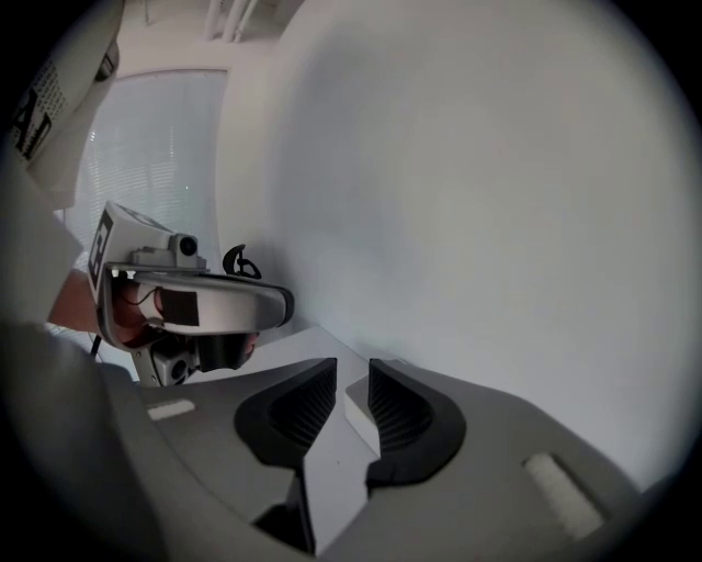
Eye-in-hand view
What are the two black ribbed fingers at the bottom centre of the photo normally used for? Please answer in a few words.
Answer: Gripping and holding objects.
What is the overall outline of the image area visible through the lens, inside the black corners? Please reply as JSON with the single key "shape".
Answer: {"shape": "round"}
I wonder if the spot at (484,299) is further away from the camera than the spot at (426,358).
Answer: no
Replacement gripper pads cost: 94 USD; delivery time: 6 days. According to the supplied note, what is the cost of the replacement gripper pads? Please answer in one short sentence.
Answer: The replacement gripper pads cost 94 USD.
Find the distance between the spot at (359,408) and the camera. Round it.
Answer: 0.19 meters
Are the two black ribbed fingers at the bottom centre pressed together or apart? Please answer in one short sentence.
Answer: The two black ribbed fingers are apart, with a gap between them.
